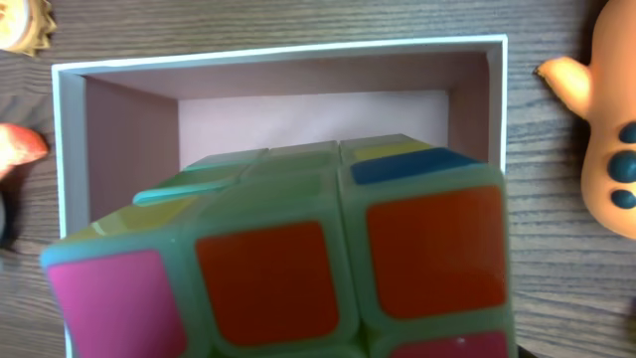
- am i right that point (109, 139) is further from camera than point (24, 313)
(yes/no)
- No.
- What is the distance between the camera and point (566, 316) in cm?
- 19.3 cm.
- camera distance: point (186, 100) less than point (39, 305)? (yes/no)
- Yes.
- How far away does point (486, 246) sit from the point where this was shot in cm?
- 4.6 cm.
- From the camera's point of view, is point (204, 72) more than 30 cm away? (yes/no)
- No.
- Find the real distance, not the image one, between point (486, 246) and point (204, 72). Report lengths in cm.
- 14.4 cm.
